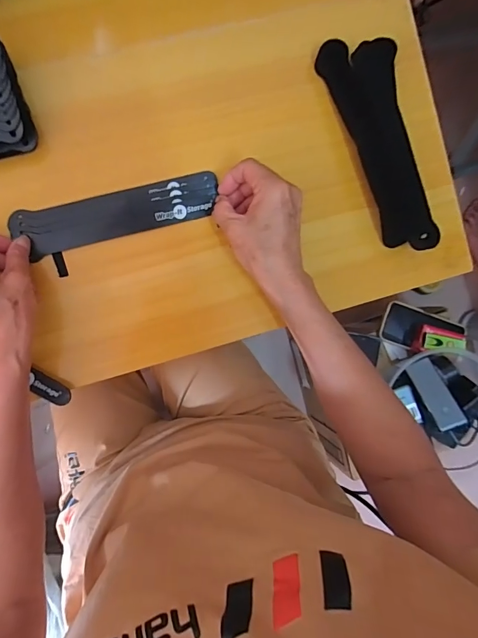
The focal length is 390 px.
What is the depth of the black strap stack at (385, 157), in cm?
38.2
